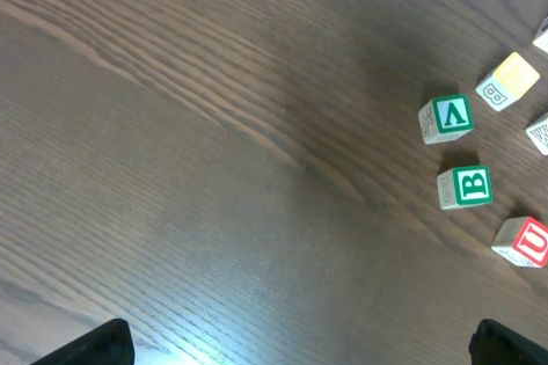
To bring the tool in line with the block located at (513, 77), nudge it right.
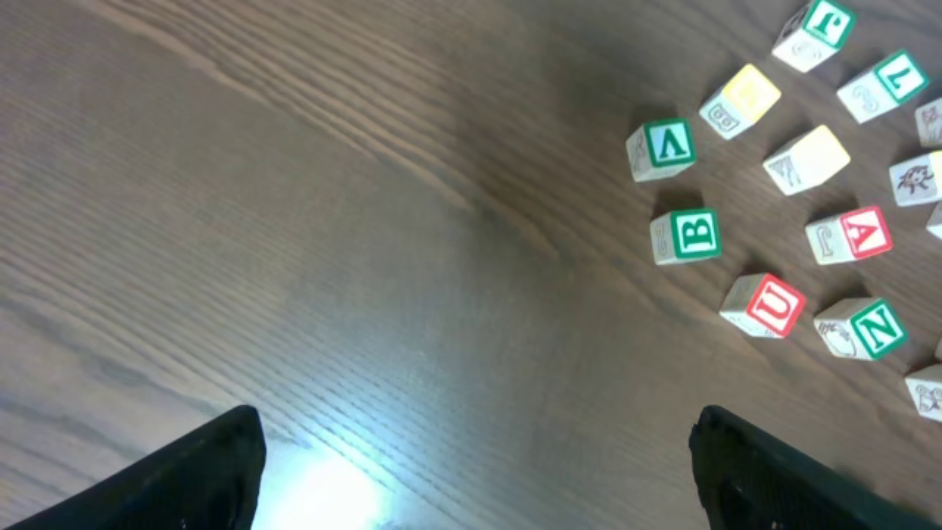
To bring the tool in line with the block located at (746, 96), nudge it right.
